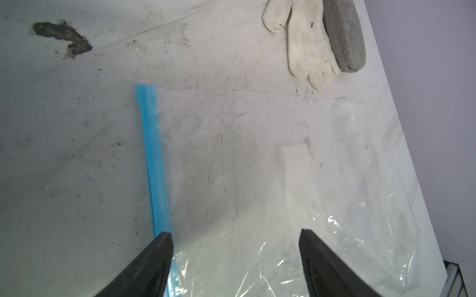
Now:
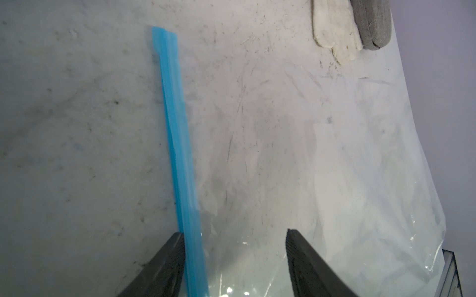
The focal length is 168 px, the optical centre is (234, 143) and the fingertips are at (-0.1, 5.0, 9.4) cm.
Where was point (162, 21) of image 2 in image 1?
[154, 78]
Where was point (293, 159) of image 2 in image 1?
[269, 178]
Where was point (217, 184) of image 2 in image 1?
[197, 202]
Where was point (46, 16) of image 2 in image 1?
[72, 88]
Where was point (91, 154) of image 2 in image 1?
[100, 184]
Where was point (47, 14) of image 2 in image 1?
[72, 87]
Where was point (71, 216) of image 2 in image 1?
[85, 230]
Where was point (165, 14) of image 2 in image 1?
[157, 72]
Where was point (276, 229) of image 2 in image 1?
[253, 240]
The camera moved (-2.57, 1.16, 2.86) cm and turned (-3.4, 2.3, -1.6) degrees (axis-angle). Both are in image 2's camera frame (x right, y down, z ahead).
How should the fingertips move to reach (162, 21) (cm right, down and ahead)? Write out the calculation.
In image 1: (154, 78)
Lens distortion: small
With the camera's turn undone = (154, 78) rotated by (3.4, -2.3, 1.6) degrees = (145, 62)
Shift in y = 62 - 21 = 41 px
Pixels from centre = 62 - 143 = -81 px
Depth = (focal length * move down - pixels from centre * move ahead) / shift = (168 * 1.16 - (-81) * 2.86) / 41 = (194.88 - (-231.66)) / 41 = 426.54 / 41 = 10.4 cm
Right of the camera: about -4.5 cm
Down from the camera: about -7.1 cm
From the fingertips = (right, down, depth) - fingertips = (-4.5, -7.1, 10.4) - (-0.1, 5.0, 9.4) = (-4.4, -12.1, 1.0) cm
Would closing now pinch that exact spot? no
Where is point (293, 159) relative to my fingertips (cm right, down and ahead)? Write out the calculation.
In image 1: (269, 178)
Lens distortion: small
With the camera's turn undone = (269, 178) rotated by (3.4, -2.3, 1.6) degrees = (261, 168)
Shift in x = 261 - 293 = -32 px
Pixels from centre = 261 - 234 = 27 px
Depth = (focal length * move right - pixels from centre * move ahead) / shift = (168 * (-2.57) - 27 * 2.86) / (-32) = (-431.76 - 77.22) / (-32) = -508.98 / (-32) = 15.9 cm
Right of the camera = (x - centre x) * depth / focal length = (293 - 234) * 15.9 / 168 = 5.6 cm
Down from the camera = (y - centre y) * depth / focal length = (159 - 143) * 15.9 / 168 = 1.5 cm
From the fingertips = (right, down, depth) - fingertips = (5.6, 1.5, 15.9) - (-0.1, 5.0, 9.4) = (5.7, -3.5, 6.5) cm
Would closing now pinch that exact spot? no
